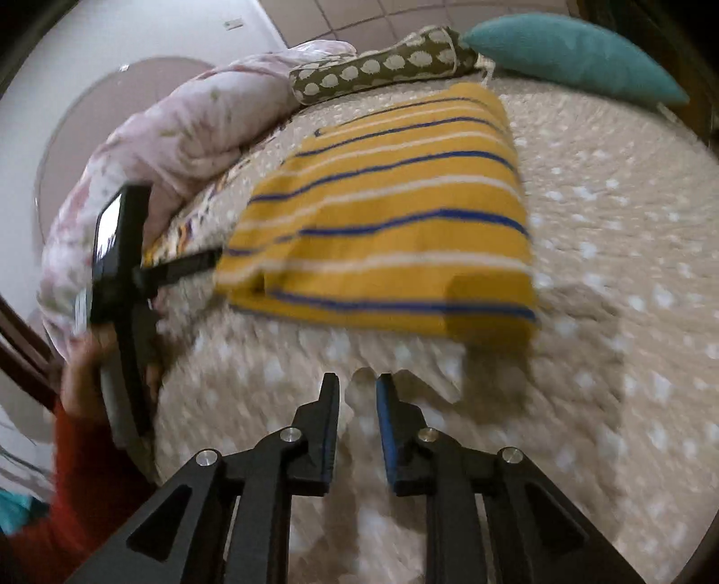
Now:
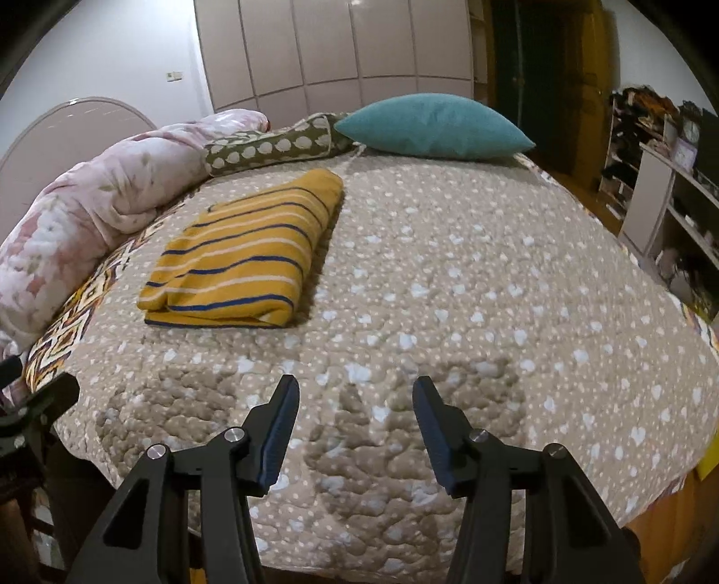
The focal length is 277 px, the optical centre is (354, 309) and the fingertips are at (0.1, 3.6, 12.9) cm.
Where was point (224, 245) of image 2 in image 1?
[364, 184]
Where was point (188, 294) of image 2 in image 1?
[304, 274]
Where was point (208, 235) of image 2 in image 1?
[328, 167]
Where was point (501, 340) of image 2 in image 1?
out of view
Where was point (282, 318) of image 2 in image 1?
[511, 343]
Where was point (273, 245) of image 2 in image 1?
[476, 189]
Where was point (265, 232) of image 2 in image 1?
[446, 164]
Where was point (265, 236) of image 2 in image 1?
[450, 171]
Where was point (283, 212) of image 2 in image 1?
[465, 131]
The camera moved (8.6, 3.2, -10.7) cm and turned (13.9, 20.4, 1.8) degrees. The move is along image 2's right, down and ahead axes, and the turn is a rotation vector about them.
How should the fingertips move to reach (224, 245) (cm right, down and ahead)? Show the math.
In image 1: (364, 184)
Lens distortion: too large to triangulate
Estimated depth: about 25.9 cm
Right of the camera: about -13.6 cm
Down from the camera: about -6.6 cm
Offset = (right, down, depth) - fingertips = (-13.6, -6.6, 25.9) - (0.1, 3.6, 12.9) = (-13.7, -10.2, 13.0) cm
If I closed now, would that point be between the fingertips? no
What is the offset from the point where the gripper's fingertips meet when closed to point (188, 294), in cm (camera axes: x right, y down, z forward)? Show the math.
In image 1: (304, 274)
Lens distortion: noticeable, but triangulation still works here
Without the rotation = (304, 274) rotated by (-13.9, -20.4, -1.8) degrees = (189, 346)
Shift in y = 346 - 294 = 52 px
Pixels from centre = 346 - 309 = 37 px
Depth = (focal length * move down - pixels from centre * move ahead) / shift = (277 * 3.2 - 37 * (-10.7)) / 52 = (886.4 - (-395.9)) / 52 = 1282.3 / 52 = 24.7 cm
Right of the camera: about -17.0 cm
Down from the camera: about -1.5 cm
Offset = (right, down, depth) - fingertips = (-17.0, -1.5, 24.7) - (0.1, 3.6, 12.9) = (-17.1, -5.1, 11.8) cm
If I closed now, would that point be between the fingertips? no
